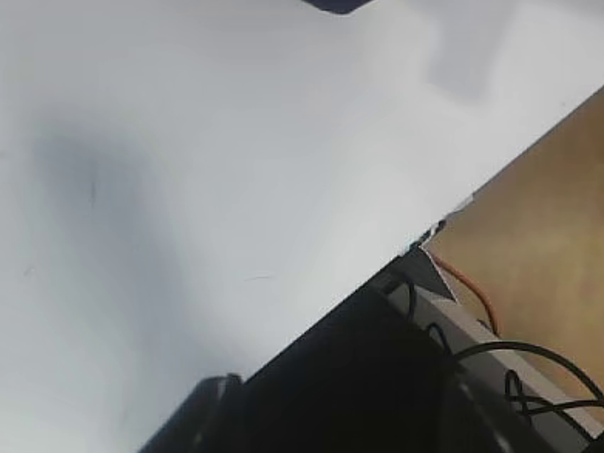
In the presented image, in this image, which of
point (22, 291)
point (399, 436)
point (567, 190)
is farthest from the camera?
point (567, 190)

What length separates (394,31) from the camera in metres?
0.349

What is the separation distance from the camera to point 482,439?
9.4cm

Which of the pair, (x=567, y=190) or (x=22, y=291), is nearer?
(x=22, y=291)

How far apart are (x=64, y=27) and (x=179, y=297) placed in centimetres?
11.6

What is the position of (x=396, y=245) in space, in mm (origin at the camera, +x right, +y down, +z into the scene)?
(45, 9, 357)

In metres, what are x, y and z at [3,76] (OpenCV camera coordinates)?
(-0.112, -0.056, 0.292)

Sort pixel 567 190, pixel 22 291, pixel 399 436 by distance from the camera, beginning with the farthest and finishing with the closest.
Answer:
pixel 567 190 > pixel 399 436 > pixel 22 291

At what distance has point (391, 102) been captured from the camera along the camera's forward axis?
0.351 meters

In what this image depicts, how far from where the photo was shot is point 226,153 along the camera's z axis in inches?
12.76

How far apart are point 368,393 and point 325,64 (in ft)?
1.612

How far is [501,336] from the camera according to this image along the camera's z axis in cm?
135.7

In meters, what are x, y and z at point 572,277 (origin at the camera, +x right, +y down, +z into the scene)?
(0.505, 0.095, 1.405)

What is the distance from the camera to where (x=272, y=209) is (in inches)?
13.14

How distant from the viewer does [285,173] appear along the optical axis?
33.4 centimetres

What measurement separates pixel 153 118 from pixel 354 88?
0.091 metres

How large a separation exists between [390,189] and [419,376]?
48.5 centimetres

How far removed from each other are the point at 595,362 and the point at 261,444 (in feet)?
3.099

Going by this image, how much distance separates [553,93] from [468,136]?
0.055m

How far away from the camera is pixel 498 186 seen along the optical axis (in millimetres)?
1339

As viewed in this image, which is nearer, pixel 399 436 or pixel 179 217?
pixel 179 217

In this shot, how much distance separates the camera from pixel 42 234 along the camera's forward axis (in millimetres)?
299
